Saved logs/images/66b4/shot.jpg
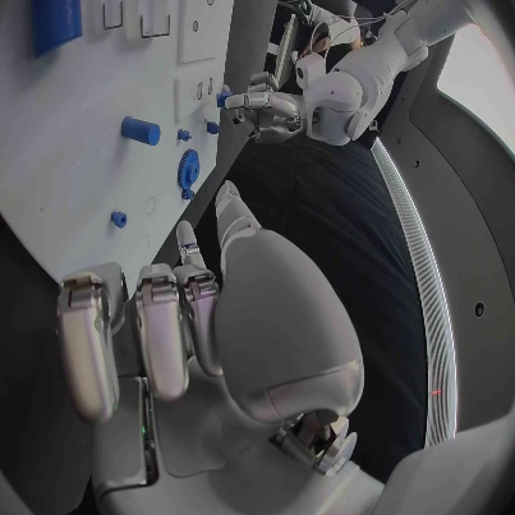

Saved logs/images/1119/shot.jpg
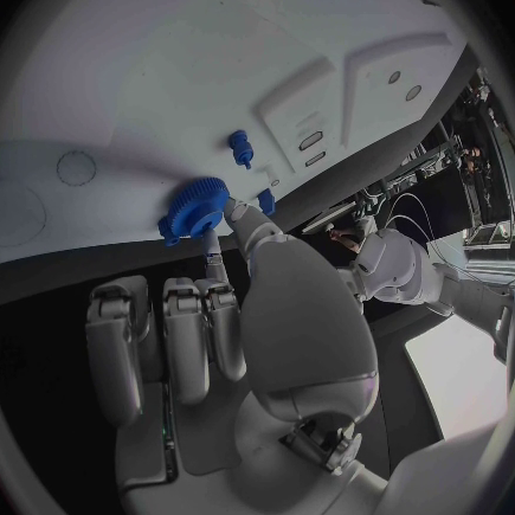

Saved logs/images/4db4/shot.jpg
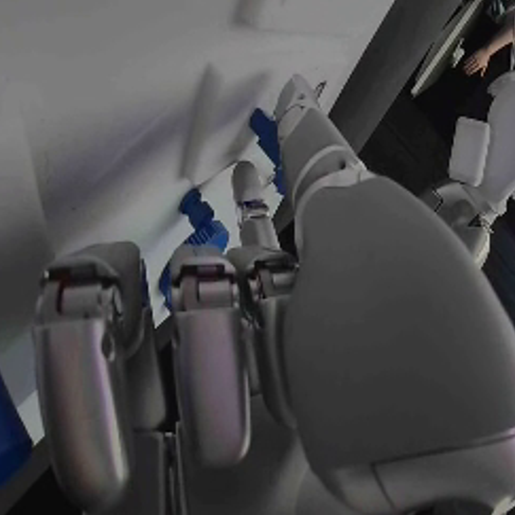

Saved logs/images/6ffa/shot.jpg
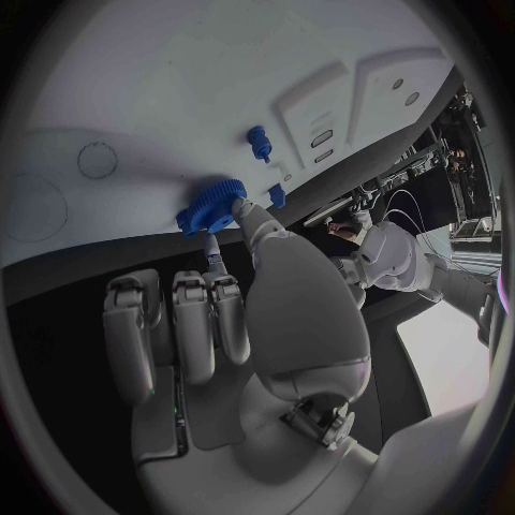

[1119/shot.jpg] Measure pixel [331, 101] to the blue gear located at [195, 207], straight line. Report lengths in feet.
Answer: Somewhere around 0.4 ft.
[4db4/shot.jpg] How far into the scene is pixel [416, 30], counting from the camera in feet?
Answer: Its depth is about 0.9 ft.
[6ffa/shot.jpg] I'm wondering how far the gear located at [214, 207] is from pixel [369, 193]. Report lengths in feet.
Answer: About 4.3 ft.
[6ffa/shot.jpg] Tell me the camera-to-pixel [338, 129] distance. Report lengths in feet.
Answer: Pixel [338, 129] sits about 0.3 ft away.
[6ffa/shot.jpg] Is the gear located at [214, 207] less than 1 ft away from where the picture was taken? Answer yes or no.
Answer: Yes.
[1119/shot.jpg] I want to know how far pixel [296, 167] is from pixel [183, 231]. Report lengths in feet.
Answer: Close to 0.4 ft.
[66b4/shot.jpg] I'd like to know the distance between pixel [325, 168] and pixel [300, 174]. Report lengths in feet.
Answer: Roughly 1.3 ft.
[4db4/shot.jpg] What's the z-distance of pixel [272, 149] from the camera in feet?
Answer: 0.4 ft or so.
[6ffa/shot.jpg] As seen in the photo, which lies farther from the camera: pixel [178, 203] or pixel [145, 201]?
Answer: It's pixel [178, 203].
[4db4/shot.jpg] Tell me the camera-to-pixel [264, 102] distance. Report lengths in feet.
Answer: Depth: 0.4 ft.
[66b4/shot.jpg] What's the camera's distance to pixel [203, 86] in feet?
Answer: It's roughly 0.7 ft from the lens.
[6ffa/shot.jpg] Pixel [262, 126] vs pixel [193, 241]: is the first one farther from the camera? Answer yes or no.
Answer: No.
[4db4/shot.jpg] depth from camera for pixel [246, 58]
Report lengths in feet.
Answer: Somewhere near 0.3 ft.
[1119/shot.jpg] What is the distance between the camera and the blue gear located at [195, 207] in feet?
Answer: Its depth is about 0.4 ft.
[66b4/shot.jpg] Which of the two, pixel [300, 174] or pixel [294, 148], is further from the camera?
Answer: The more distant is pixel [294, 148].
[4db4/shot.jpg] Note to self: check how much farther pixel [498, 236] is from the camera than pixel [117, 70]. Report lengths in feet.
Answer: By about 5.9 ft.
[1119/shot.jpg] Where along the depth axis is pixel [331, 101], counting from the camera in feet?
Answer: It's roughly 0.3 ft from the lens.
